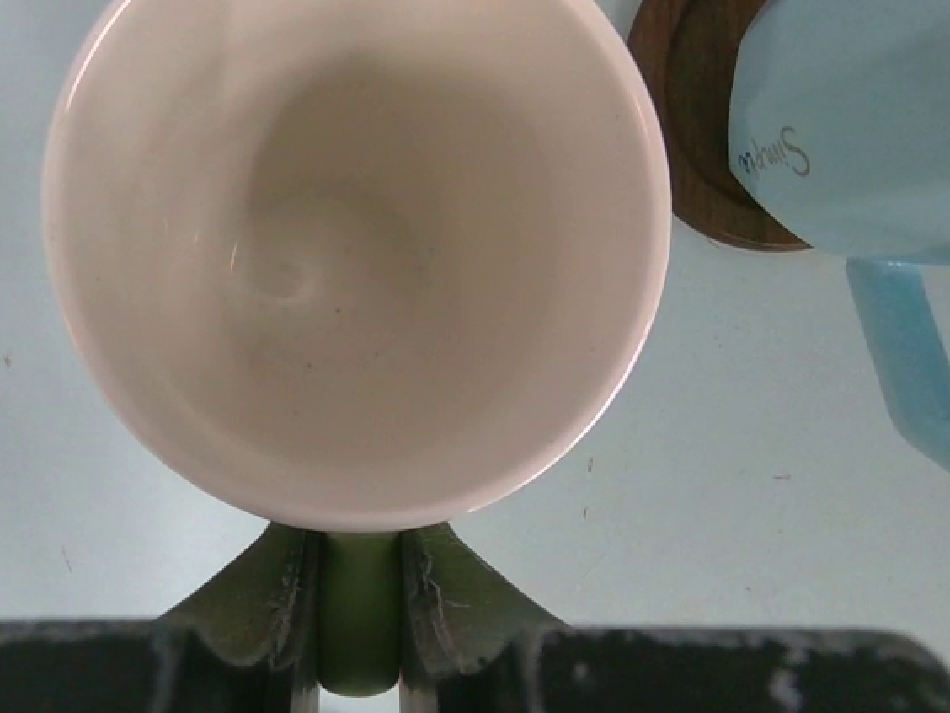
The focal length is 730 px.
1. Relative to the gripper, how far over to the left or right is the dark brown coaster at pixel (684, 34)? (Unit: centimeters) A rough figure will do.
Right: 8 cm.
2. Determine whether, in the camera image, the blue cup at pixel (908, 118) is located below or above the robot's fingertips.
Above.
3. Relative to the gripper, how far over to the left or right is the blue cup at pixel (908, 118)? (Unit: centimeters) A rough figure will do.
Right: 8 cm.
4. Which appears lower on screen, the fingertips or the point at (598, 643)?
The point at (598, 643).
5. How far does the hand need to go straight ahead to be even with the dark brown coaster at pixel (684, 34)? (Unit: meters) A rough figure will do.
About 0.12 m.
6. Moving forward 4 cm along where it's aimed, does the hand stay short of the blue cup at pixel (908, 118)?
No.
